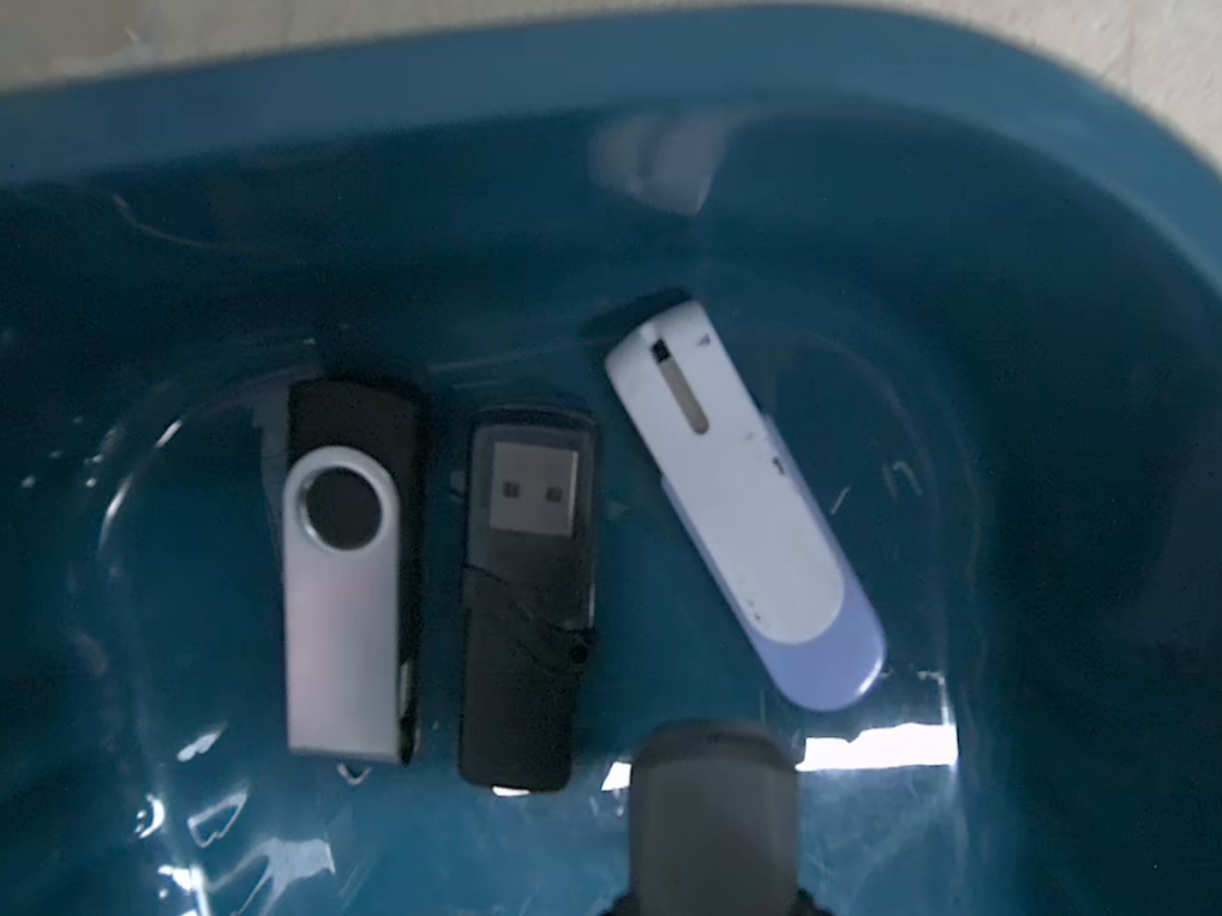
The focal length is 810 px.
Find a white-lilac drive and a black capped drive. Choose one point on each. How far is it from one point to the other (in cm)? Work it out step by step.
White-lilac drive: at (746, 516), depth ≈ 11.1 cm
Black capped drive: at (527, 606), depth ≈ 11.3 cm
Difference across the image ≈ 3.3 cm
Depth difference = 11.3 - 11.1 = 0.2 cm
Total distance = √(difference across the image² + depth difference²) = √(3.3² + 0.2²) = 3.3 cm
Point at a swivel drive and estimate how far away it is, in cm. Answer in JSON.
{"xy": [352, 593], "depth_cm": 11.3}
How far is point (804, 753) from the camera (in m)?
0.126
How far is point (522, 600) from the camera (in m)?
0.113
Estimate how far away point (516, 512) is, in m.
0.110
